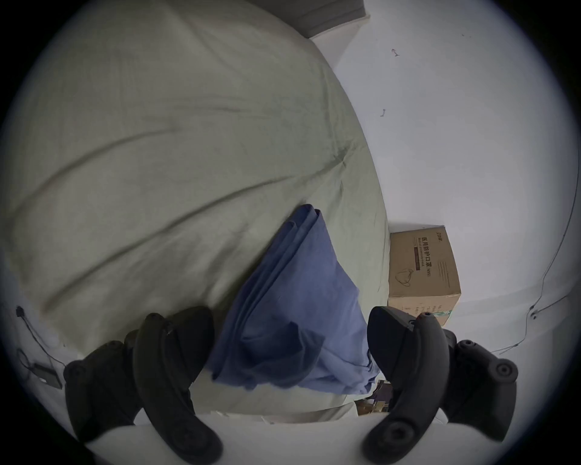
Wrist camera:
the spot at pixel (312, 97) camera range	10 in
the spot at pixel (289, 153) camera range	7 in
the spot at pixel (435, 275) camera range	33 in
